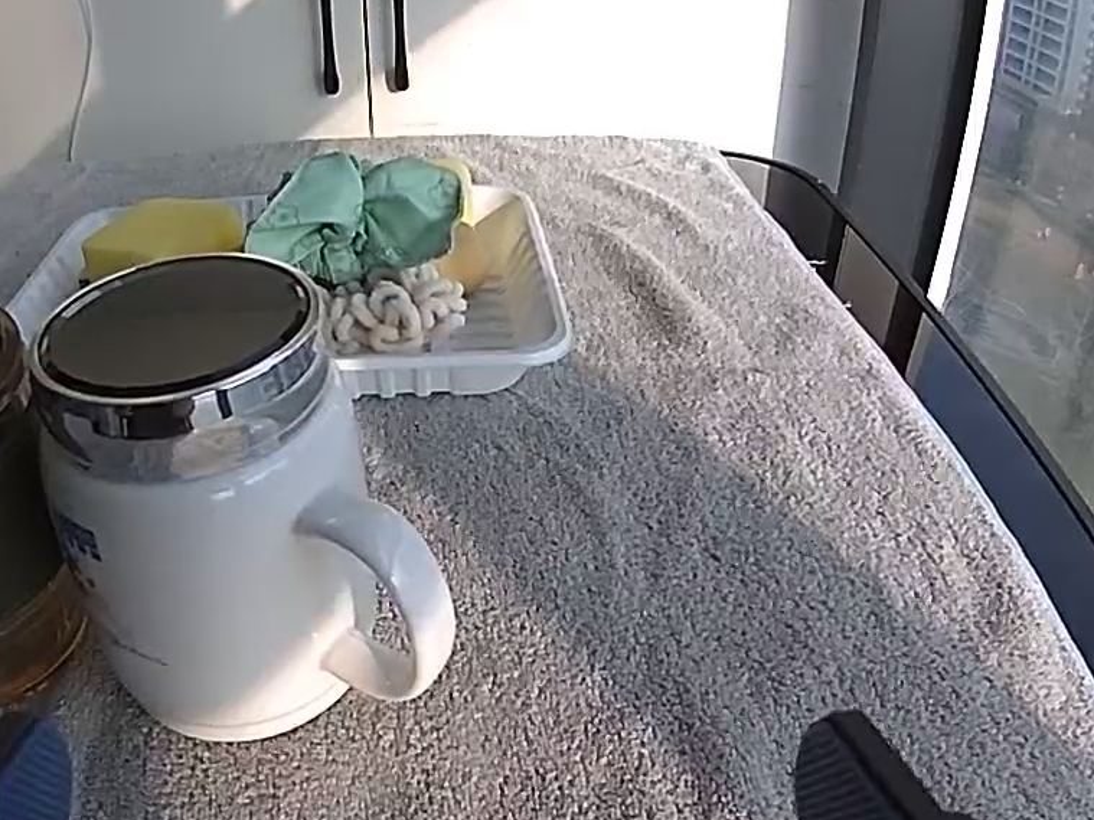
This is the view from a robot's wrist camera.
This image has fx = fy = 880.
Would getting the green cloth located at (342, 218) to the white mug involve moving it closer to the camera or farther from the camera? Closer.
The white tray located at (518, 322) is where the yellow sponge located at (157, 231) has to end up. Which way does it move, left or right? Right.
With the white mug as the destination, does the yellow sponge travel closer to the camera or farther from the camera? Closer.
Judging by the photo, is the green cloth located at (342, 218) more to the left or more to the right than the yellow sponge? Right.
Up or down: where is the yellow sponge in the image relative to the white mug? Up.
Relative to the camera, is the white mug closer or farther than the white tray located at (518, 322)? Closer.
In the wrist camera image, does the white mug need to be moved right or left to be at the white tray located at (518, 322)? Right.
